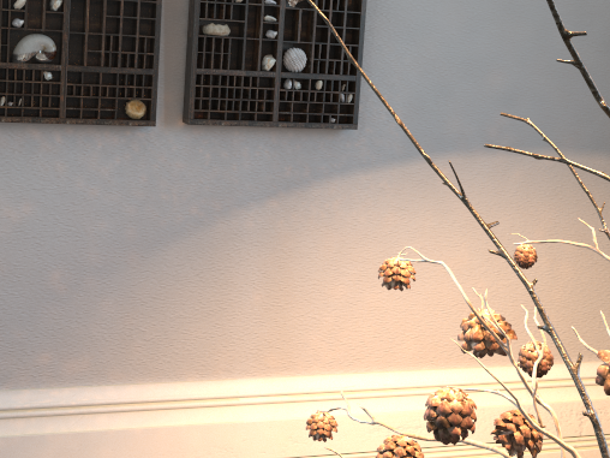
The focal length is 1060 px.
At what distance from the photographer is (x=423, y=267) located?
3.04m

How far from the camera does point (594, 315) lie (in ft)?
10.7

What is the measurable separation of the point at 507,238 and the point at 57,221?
50.9 inches

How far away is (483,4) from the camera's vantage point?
2.98 metres

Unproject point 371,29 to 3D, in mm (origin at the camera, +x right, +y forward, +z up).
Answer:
(181, 2870, 541)

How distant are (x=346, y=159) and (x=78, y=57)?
2.55 feet

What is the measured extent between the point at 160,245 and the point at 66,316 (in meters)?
0.30

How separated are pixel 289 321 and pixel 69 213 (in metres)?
0.67

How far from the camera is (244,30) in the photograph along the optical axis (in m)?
2.67

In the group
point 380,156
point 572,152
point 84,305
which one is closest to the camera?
point 84,305

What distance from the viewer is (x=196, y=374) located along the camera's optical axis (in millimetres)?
2845

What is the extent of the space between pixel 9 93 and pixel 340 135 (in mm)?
892

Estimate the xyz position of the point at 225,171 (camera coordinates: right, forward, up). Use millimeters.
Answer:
(-210, 2787, 151)

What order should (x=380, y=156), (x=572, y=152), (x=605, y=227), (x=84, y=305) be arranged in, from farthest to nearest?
(x=572, y=152), (x=380, y=156), (x=84, y=305), (x=605, y=227)

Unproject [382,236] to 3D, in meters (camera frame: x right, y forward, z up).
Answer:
(0.21, 2.98, -0.02)

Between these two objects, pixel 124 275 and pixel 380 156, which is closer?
pixel 124 275

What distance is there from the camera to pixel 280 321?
2907 millimetres

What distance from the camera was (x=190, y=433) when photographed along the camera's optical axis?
2818 millimetres

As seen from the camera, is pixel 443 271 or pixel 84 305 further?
pixel 443 271

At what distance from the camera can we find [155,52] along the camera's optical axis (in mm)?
2604

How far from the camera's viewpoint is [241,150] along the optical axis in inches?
110

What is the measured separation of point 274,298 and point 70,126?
719 mm
